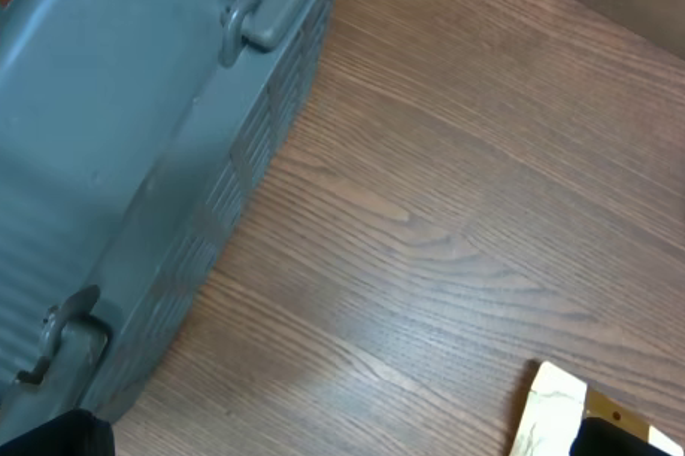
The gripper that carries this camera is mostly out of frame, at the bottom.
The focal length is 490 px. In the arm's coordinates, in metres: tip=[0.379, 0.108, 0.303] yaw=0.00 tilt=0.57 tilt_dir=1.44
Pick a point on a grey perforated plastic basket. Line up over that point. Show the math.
Grey perforated plastic basket: at (75, 119)
Spot straight below the gripper: (306, 348)
Offset right in the image ~ -0.195 m
Offset up in the image ~ 0.187 m
Image right, in the arm's axes = (cos(yaw), sin(yaw)) = (cos(0.00), sin(0.00)) = (1.000, 0.000)
Image up, in the arm's axes = (-sin(yaw), cos(yaw)) = (0.000, 1.000)
Move = offset right * image right + offset up * image up = -0.195 * (1.000, 0.000) + 0.187 * (0.000, 1.000) = (-0.195, 0.187) m
New position = tip + move = (0.379, 0.108) + (-0.195, 0.187) = (0.184, 0.295) m
Length of the move = sqrt((-0.195)**2 + 0.187**2) = 0.270 m
Lined up already (within 0.02 m)? 0.270 >= 0.02, so no
